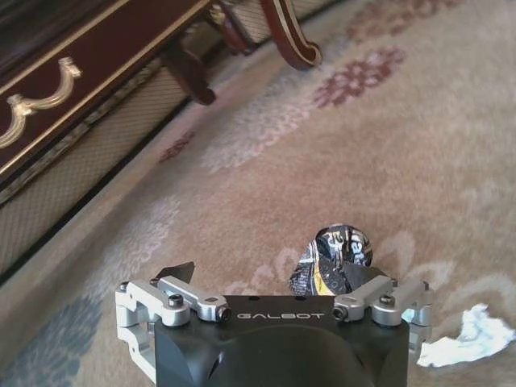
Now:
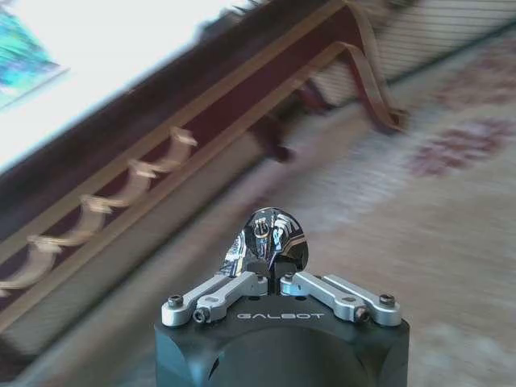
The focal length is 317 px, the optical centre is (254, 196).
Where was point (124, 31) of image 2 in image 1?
out of view
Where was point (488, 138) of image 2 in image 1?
[381, 66]
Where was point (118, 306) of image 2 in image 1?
[36, 266]
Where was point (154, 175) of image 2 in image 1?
[29, 112]
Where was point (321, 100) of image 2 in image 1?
[243, 37]
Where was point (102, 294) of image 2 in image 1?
[18, 256]
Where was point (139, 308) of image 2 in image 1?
[57, 264]
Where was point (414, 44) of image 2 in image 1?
out of view
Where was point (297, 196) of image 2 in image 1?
[215, 136]
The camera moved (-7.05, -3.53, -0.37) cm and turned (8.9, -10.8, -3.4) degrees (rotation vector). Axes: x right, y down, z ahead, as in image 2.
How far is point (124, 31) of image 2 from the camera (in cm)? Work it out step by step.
In image 1: out of view, so can't triangulate
Depth ~ 256.7 cm
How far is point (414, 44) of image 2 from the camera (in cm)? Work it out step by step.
In image 1: out of view, so can't triangulate
Depth ~ 122.0 cm
